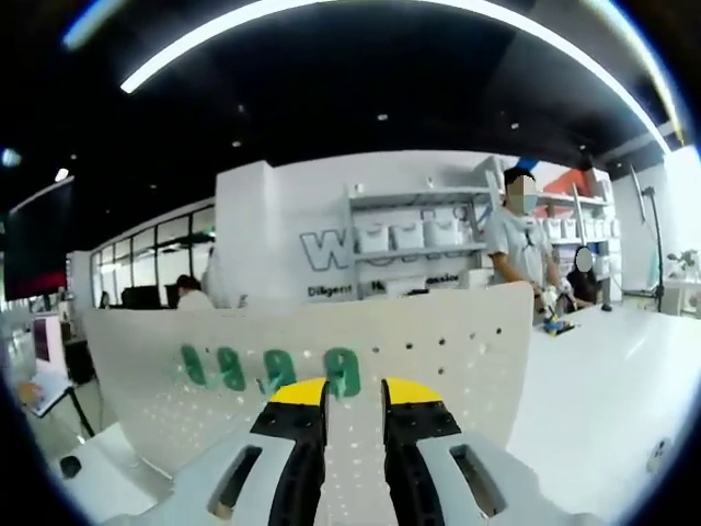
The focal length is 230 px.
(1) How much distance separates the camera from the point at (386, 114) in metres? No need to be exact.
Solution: 1.9 meters.
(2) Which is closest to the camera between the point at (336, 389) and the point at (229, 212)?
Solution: The point at (336, 389).
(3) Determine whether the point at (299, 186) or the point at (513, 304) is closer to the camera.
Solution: The point at (513, 304).
